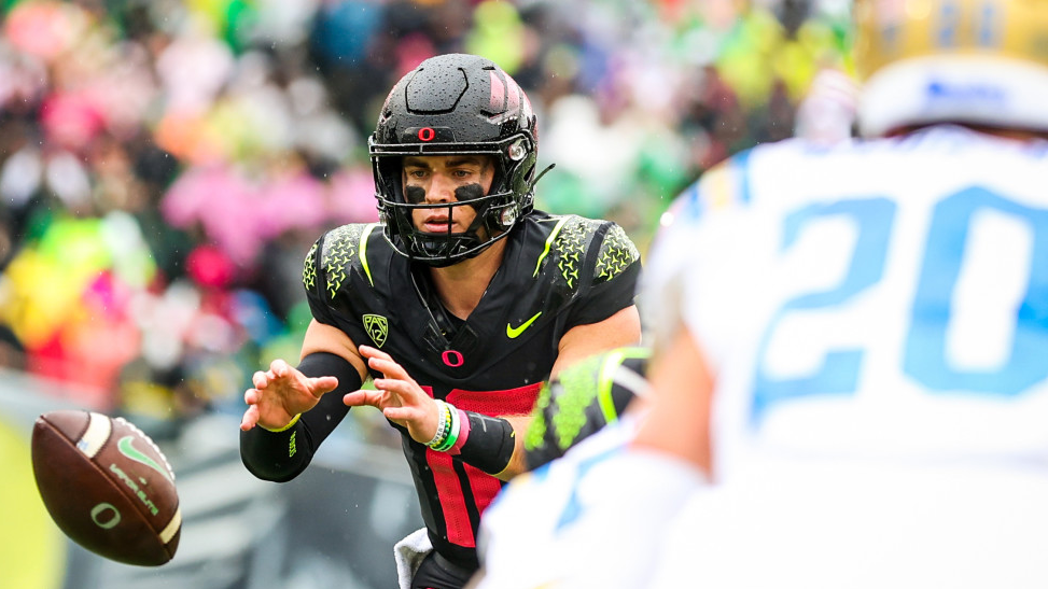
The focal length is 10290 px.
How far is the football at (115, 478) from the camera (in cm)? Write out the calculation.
Edges: (106, 414), (106, 558)
Physical span ≈ 19.5 cm
Apparent span = 558 - 414 = 144 px
Depth = focal length · physical span / apparent span = 10290 · 19.5 / 144 = 1393.4 cm
